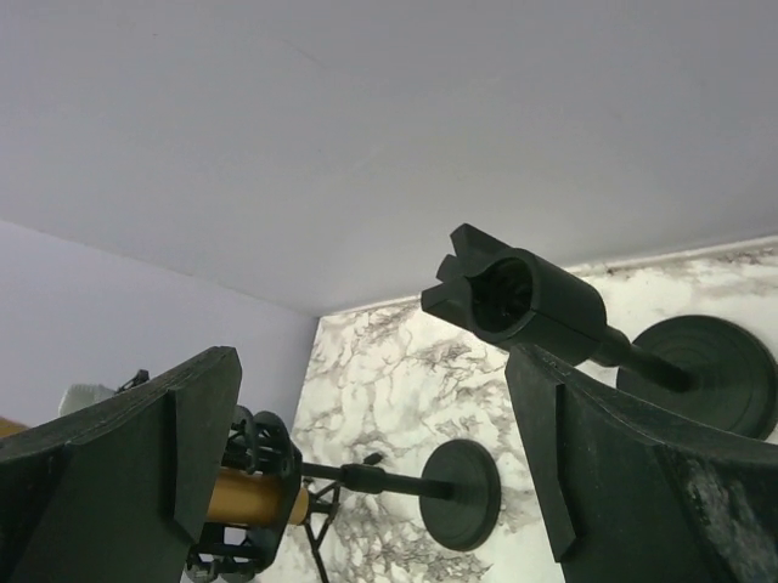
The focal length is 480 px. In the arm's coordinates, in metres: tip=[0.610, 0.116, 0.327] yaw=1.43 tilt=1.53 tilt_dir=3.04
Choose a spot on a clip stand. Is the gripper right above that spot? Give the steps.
Clip stand: pixel (698, 367)
Going straight down, the gripper lands at: (762, 498)
Error right in the picture ≈ 0.004 m
Error up in the picture ≈ 0.084 m
Picture right, in the arm's axes = (cos(yaw), sin(yaw)) = (cos(1.43), sin(1.43)) = (0.140, 0.990)
Picture up, in the arm's axes = (-sin(yaw), cos(yaw)) = (-0.990, 0.140)
Move = error right × picture right + error up × picture up = 0.004 × (0.140, 0.990) + 0.084 × (-0.990, 0.140) = (-0.083, 0.016) m
New position = tip + move = (0.610, 0.116) + (-0.083, 0.016) = (0.527, 0.132) m
Length of the move = √((-0.083)² + 0.016²) = 0.085 m
Lined up (within 0.02 m)? 0.085 ≥ 0.02, so no
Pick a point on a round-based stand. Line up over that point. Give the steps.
Round-based stand: pixel (460, 521)
Going straight down, the gripper lands at: (762, 498)
Error right in the picture ≈ -0.256 m
Error up in the picture ≈ 0.027 m, ignoring height (the point only appears below the landing spot because of the viewpoint)
Picture right, in the arm's axes = (cos(yaw), sin(yaw)) = (cos(1.43), sin(1.43)) = (0.140, 0.990)
Picture up, in the arm's axes = (-sin(yaw), cos(yaw)) = (-0.990, 0.140)
Move = error right × picture right + error up × picture up = -0.256 × (0.140, 0.990) + 0.027 × (-0.990, 0.140) = (-0.063, -0.250) m
New position = tip + move = (0.610, 0.116) + (-0.063, -0.250) = (0.547, -0.134) m
Length of the move = √((-0.063)² + (-0.250)²) = 0.258 m
Lined up already (within 0.02 m)? 0.258 ≥ 0.02, so no
